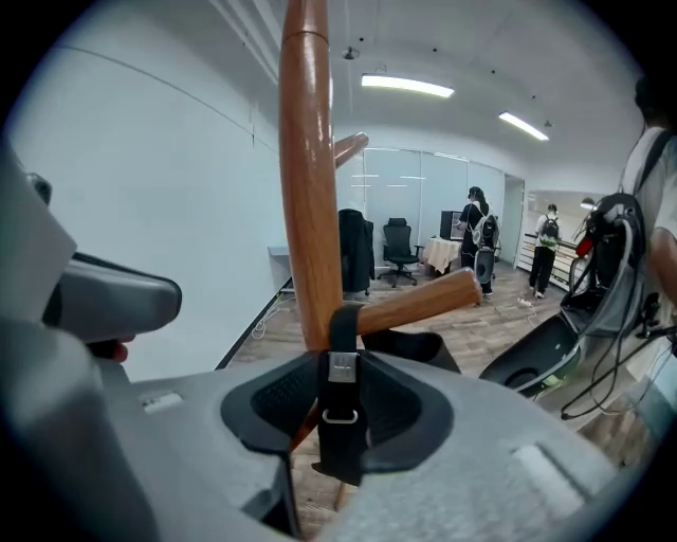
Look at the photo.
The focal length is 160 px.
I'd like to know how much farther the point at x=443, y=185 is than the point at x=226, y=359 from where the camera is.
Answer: Looks like 136 cm.
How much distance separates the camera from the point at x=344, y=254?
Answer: I'd estimate 180 cm.
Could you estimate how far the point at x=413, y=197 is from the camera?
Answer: It's about 258 cm away.
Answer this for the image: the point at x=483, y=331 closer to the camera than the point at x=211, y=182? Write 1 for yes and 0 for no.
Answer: 0
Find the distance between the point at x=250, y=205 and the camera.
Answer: Roughly 144 cm from the viewpoint.
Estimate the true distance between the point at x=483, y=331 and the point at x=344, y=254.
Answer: The distance is about 176 cm.
